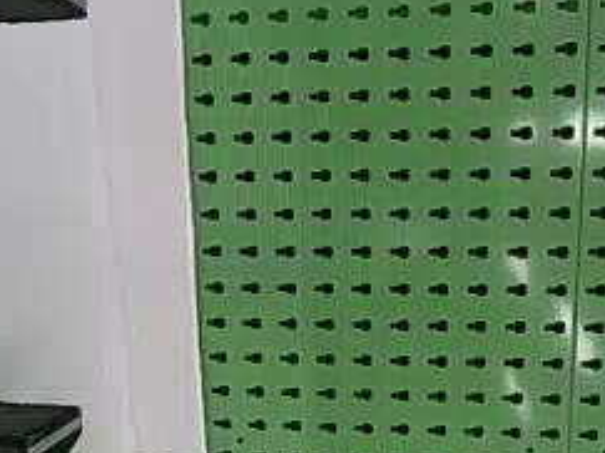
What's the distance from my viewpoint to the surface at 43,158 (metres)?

0.457 metres

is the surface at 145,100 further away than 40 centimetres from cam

Yes

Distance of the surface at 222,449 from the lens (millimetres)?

776 millimetres

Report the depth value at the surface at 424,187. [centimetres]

66.8 centimetres

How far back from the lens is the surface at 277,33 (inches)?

26.2 inches

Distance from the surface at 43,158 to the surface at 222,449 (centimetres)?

50.0 centimetres

